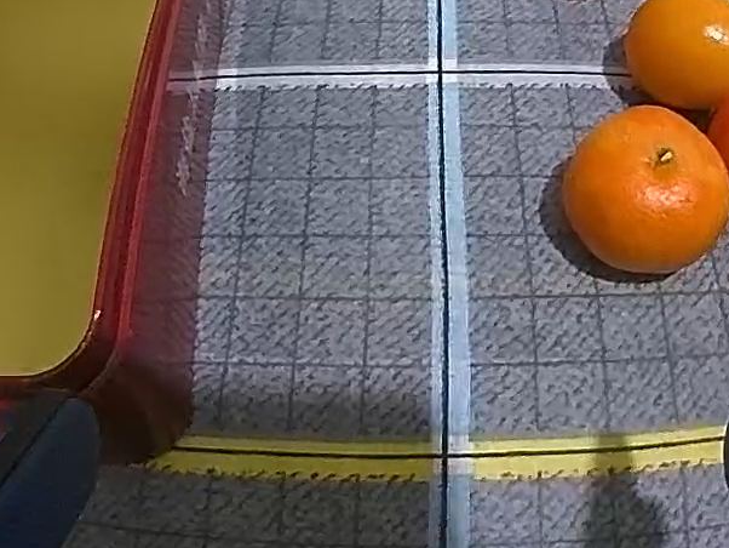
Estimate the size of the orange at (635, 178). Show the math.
True size ≈ 3.8 cm
Edge pixels: (595, 126), (697, 258)
Size in pixels = √((697 - 595)² + (258 - 126)²) = 167 px
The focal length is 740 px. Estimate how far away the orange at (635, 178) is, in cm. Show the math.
Distance = focal length × true size / size in pixels = 740 × 3.8 / 167 = 16.8 cm
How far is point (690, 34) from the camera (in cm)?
18.3
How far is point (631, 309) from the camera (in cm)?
17.1
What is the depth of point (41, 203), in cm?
19.0
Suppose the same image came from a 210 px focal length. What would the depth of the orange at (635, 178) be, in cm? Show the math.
Distance = focal length × true size / size in pixels = 210 × 3.8 / 167 = 4.8 cm
